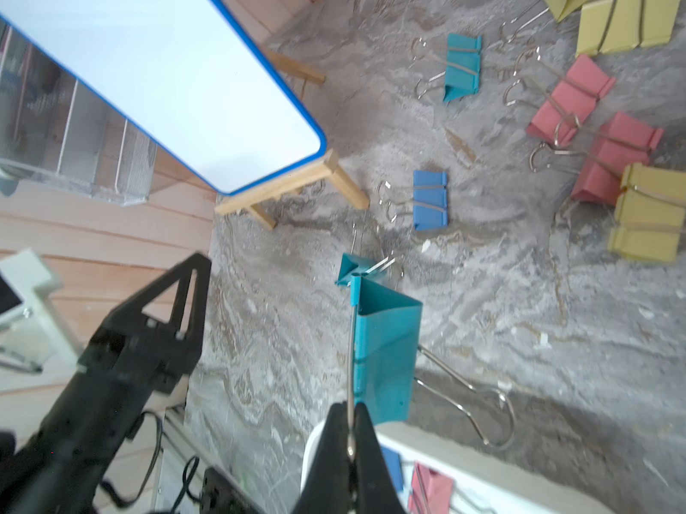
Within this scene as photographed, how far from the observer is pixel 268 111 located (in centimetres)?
28.6

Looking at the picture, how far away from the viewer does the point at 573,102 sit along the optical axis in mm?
212

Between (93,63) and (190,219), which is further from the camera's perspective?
(190,219)

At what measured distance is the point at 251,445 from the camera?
1.417ft

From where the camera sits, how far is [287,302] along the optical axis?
0.425m

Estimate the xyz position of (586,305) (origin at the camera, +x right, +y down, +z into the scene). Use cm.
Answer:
(17.4, 3.2, 20.1)

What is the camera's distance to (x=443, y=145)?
291 mm

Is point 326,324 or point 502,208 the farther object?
point 326,324

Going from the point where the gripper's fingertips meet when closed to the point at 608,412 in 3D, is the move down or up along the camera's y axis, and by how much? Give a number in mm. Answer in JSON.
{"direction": "down", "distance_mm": 47}

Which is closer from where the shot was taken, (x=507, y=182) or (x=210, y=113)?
(x=507, y=182)

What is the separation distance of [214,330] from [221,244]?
15.8cm

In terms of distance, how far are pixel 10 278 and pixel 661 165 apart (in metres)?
0.435

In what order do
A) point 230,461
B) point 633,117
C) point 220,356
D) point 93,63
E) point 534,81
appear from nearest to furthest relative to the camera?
point 633,117, point 534,81, point 93,63, point 230,461, point 220,356

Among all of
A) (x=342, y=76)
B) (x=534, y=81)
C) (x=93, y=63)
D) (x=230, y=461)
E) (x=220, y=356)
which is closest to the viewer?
(x=534, y=81)

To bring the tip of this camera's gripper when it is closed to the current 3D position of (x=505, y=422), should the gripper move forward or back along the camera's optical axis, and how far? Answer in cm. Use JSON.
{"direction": "forward", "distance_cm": 12.8}

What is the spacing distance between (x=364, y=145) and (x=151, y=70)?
23.0 cm

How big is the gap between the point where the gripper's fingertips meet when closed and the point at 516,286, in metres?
0.196

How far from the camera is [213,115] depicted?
1.033ft

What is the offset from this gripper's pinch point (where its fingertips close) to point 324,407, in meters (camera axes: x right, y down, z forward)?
(-0.025, 0.120, 0.254)

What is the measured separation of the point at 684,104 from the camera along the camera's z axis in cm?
18.2

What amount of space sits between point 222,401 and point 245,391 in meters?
0.074

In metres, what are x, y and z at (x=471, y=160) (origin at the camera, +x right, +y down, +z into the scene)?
(0.123, -0.086, 0.269)

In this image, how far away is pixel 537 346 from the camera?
8.56 inches

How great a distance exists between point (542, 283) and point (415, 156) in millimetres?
170

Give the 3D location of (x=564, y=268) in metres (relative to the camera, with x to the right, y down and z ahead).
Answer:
(0.167, 0.008, 0.212)

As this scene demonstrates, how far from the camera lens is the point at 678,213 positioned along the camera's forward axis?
16.7 centimetres

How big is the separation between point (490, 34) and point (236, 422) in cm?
57.9
